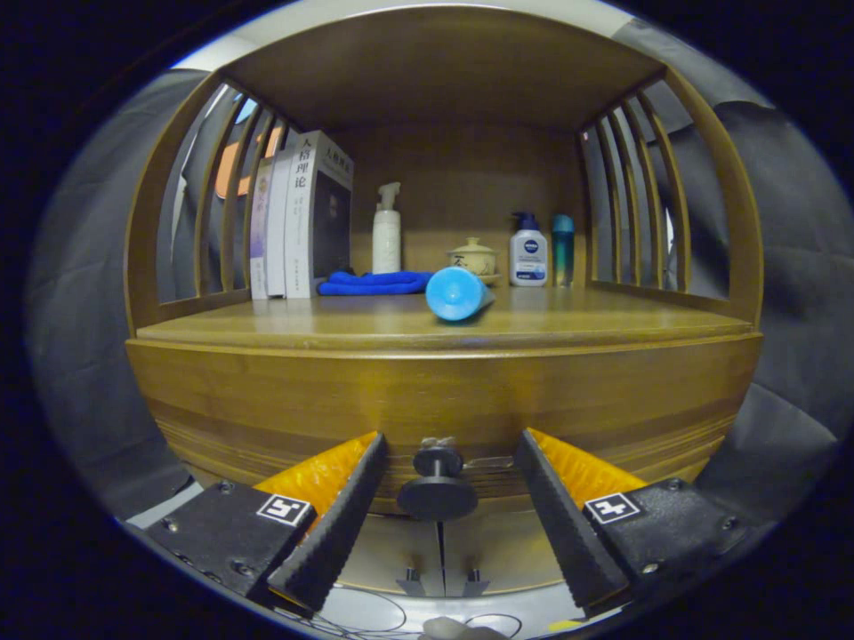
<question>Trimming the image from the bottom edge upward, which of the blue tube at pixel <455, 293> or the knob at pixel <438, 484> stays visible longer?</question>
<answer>the blue tube</answer>
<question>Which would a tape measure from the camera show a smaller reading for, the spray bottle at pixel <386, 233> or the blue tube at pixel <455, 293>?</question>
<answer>the blue tube</answer>
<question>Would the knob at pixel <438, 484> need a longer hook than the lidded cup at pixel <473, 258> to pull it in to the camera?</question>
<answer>no</answer>
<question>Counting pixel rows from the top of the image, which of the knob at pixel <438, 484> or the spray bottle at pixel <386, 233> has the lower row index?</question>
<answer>the spray bottle</answer>
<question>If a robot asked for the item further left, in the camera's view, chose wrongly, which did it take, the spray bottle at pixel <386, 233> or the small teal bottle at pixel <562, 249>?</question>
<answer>the small teal bottle</answer>
